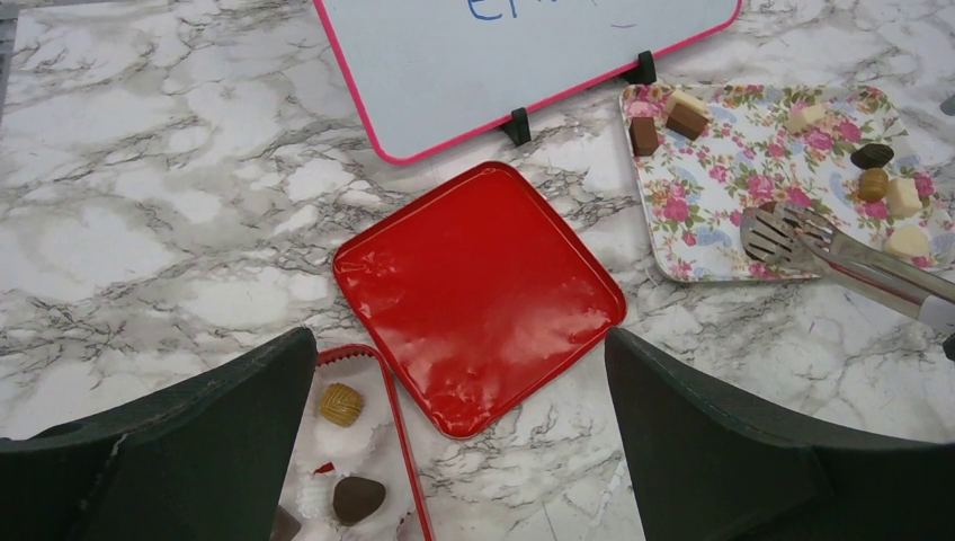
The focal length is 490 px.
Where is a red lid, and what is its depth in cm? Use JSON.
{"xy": [485, 299], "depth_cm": 39.7}
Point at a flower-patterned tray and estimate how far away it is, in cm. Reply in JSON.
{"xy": [747, 166], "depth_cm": 47.1}
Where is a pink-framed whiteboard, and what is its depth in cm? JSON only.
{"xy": [448, 62], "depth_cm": 40.4}
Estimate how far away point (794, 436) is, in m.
0.07
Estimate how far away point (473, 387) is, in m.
0.37
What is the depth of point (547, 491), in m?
0.35
